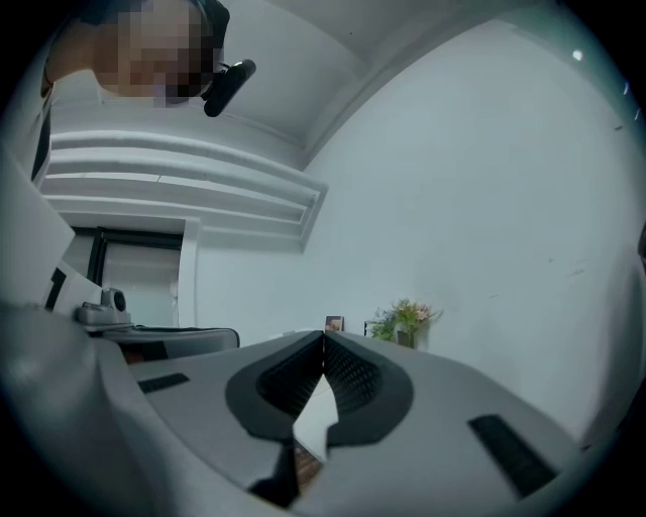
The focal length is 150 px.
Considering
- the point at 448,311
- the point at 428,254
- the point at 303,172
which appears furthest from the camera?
the point at 303,172

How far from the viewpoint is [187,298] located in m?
0.688

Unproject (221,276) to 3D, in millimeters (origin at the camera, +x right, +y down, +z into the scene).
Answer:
(-655, 141, 883)

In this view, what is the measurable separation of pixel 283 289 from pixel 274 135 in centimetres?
169.1

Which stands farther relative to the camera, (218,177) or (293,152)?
(293,152)

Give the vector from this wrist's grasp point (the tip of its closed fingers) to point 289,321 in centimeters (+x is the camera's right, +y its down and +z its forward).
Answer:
(-24.7, 46.2, 99.5)

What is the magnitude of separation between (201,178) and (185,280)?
0.610 metres

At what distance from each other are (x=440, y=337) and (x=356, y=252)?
1.914ft

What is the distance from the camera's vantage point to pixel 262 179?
0.949 meters

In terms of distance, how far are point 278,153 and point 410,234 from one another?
5.059 ft

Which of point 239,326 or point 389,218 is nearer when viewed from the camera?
point 389,218

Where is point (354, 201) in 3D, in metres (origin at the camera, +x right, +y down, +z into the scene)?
(0.200, -0.326, 0.898)

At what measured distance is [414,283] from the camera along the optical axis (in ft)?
1.955

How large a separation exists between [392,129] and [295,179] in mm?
686

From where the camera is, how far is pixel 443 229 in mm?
507

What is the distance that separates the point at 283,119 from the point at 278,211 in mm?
1141

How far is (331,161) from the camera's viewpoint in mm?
1125

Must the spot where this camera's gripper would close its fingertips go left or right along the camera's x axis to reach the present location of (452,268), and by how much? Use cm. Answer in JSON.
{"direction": "right", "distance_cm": 50.0}

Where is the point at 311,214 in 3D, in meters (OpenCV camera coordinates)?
(-0.093, -0.340, 1.269)

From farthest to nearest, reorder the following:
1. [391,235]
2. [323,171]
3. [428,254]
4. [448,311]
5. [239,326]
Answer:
[323,171] > [239,326] > [391,235] > [428,254] > [448,311]

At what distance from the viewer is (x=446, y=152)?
475 mm

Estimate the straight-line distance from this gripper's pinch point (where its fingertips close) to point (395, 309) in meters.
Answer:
0.611

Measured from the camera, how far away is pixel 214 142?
1.003 m

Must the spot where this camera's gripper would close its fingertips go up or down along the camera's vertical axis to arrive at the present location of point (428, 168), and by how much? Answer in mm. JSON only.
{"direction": "up", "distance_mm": 441}

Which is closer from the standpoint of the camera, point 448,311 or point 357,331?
point 448,311

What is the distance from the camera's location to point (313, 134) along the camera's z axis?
1449 millimetres

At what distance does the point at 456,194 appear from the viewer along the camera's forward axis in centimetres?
45.9
